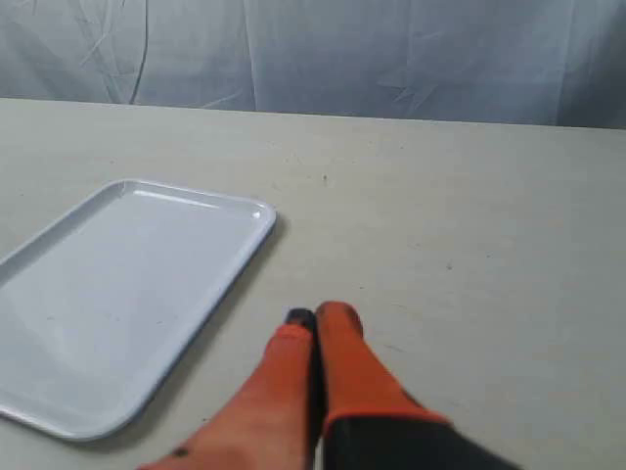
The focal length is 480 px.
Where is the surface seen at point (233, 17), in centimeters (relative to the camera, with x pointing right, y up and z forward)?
(-12.3, 30.9, 75.7)

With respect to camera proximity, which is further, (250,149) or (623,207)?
(250,149)

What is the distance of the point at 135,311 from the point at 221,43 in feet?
1.781

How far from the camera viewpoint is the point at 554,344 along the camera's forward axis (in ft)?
1.117

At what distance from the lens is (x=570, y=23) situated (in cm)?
65.1

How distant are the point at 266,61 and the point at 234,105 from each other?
0.336 ft

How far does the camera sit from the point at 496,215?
0.472 metres

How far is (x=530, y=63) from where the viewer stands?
0.690 metres

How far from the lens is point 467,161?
1.855ft

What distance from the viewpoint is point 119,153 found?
0.595 metres

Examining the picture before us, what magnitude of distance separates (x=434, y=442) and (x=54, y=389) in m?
0.322

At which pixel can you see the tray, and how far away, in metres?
(111, 294), 0.388 metres

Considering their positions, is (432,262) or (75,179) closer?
(432,262)

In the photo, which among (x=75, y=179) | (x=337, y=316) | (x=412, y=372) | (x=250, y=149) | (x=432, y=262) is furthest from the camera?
(x=250, y=149)

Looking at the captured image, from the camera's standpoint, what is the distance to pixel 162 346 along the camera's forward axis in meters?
0.342

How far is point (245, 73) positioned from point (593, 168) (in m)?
0.530

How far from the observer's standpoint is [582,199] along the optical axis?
49.4 centimetres

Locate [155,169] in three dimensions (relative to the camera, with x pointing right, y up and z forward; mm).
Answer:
(-181, 52, 559)
